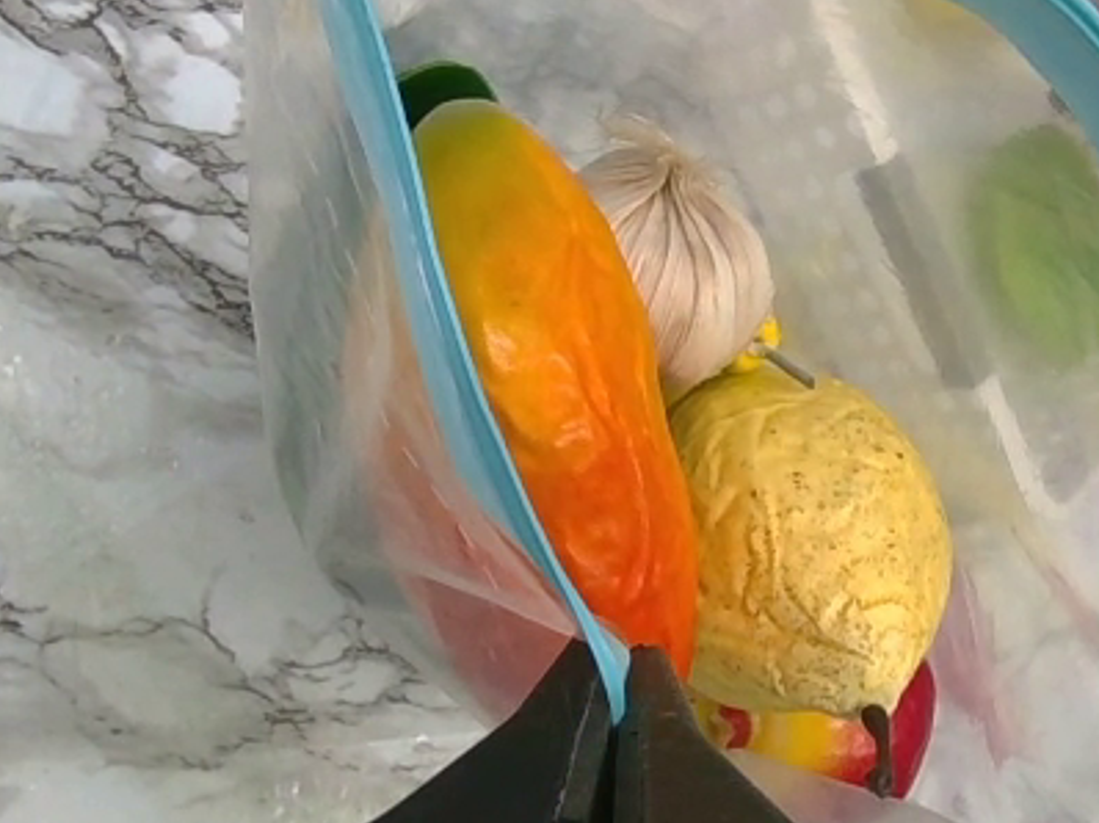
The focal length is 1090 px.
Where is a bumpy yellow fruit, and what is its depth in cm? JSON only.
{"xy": [824, 528], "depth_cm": 21.0}
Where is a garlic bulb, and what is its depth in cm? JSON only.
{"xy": [699, 266], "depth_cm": 20.8}
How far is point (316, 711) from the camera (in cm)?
32.6
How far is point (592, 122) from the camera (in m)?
0.366
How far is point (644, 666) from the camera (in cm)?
13.0
